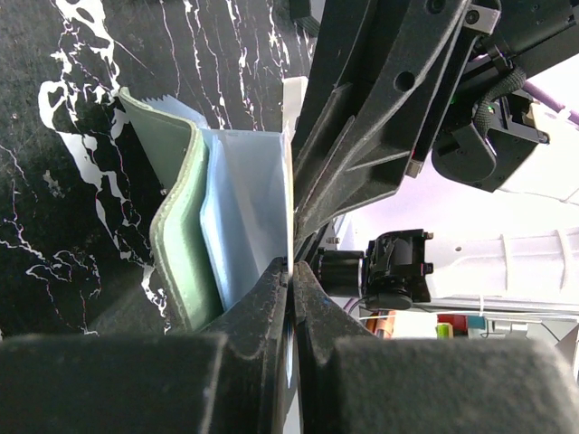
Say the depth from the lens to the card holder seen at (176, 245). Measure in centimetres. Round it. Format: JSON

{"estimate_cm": 12}

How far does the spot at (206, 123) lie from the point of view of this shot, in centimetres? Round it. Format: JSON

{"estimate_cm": 28}

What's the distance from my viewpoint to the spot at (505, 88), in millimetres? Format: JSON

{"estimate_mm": 251}

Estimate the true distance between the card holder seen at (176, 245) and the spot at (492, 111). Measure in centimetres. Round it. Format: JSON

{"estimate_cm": 24}

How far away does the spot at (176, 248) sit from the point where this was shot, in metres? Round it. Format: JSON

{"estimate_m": 0.12}

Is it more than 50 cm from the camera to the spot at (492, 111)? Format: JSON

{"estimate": false}

